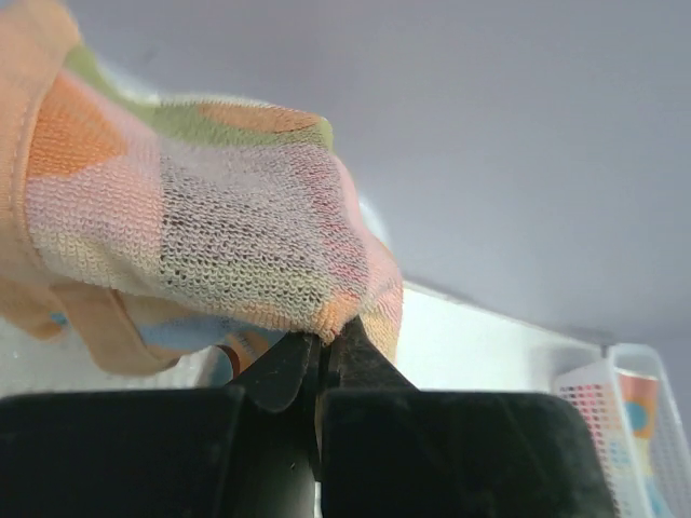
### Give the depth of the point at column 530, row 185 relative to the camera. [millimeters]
Close to 291mm.

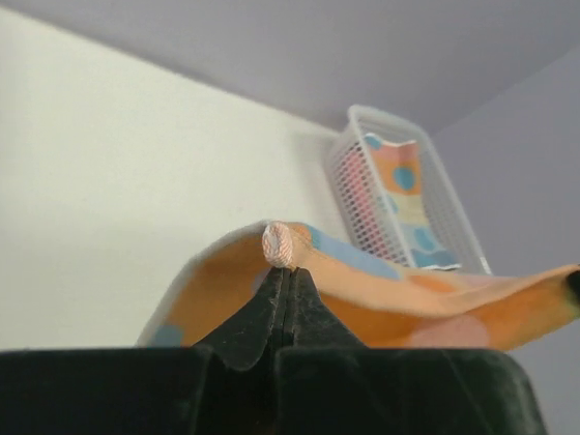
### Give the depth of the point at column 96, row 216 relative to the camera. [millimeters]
Close to 388mm.

